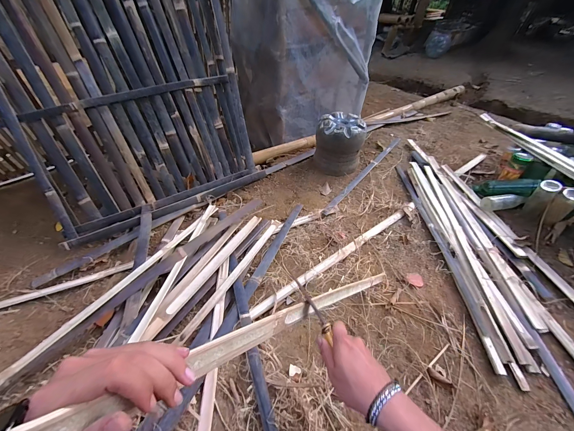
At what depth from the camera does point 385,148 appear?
1.478 m

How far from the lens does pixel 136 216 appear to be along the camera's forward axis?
3.511ft

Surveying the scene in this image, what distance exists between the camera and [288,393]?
59.0cm

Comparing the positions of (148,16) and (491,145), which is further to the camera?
(491,145)

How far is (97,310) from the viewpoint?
0.726 meters

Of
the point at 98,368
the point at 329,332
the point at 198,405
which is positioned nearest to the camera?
the point at 98,368

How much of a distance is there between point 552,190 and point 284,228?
102.9 centimetres

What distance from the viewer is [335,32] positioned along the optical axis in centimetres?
133.2

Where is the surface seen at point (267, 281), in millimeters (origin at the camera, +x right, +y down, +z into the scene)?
(-69, 231, 857)

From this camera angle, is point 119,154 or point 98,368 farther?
point 119,154

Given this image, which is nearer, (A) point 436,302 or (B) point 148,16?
(A) point 436,302

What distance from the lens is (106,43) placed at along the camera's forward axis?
902 mm

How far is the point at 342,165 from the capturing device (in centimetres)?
123.7

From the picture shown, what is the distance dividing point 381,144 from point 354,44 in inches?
25.05

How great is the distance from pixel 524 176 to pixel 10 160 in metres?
2.579

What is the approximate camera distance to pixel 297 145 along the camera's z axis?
1.465 metres

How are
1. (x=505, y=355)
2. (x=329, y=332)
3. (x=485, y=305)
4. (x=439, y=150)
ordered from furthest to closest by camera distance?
(x=439, y=150) → (x=485, y=305) → (x=505, y=355) → (x=329, y=332)

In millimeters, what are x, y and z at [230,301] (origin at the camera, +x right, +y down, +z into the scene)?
(-181, 277, 791)

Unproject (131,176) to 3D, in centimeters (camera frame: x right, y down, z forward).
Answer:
(-67.3, -16.9, 105.7)

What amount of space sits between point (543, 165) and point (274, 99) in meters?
1.296

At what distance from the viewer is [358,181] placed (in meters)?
1.249

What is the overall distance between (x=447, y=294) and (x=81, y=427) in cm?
94.7

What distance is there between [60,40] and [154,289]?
933 mm
